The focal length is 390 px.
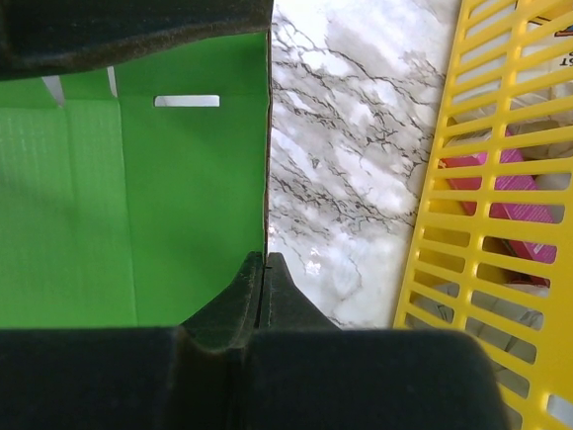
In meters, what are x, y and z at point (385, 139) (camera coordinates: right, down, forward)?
(0.067, -0.051, 0.263)

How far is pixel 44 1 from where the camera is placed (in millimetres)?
54

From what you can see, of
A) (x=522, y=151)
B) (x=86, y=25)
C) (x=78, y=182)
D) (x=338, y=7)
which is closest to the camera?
(x=86, y=25)

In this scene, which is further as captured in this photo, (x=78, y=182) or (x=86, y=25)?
(x=78, y=182)

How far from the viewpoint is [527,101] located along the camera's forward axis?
0.666 ft

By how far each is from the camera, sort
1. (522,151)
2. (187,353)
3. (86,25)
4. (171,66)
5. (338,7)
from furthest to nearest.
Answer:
(338,7)
(522,151)
(171,66)
(86,25)
(187,353)

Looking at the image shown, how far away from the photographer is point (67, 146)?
6.42 inches

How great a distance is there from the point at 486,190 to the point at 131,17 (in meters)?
0.198

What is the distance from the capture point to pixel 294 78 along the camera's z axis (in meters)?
0.235

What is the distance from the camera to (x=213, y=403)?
49mm

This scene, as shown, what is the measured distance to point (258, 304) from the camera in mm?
97

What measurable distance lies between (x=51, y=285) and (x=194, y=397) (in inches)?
6.43

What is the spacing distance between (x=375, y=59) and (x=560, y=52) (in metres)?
0.104

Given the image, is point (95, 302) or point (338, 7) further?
point (338, 7)

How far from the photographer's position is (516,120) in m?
0.201

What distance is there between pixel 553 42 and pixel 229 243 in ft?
0.622

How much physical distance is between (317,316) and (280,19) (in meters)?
0.199

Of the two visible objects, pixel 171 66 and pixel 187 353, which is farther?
pixel 171 66

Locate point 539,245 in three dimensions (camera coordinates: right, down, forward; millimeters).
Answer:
(121, 15, 185)

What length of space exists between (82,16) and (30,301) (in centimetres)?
15.8

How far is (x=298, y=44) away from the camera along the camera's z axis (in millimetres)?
234

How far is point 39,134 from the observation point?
0.160m

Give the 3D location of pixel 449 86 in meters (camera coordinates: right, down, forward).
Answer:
(0.110, -0.087, 0.261)
